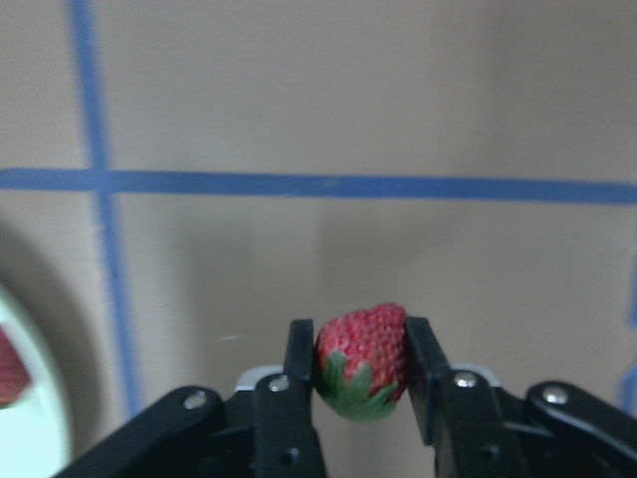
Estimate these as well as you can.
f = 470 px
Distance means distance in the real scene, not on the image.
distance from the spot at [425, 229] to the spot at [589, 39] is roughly 9.9 centimeters
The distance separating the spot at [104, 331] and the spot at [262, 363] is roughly 7.6 centimeters.
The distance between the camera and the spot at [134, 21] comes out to 18.5 centimeters.
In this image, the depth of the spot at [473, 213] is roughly 20.2 centimeters.
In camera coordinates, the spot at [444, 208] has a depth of 20.2 centimeters.
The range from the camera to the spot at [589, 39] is 18.5 centimeters.
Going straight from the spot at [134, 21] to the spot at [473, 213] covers 16.0 centimeters.
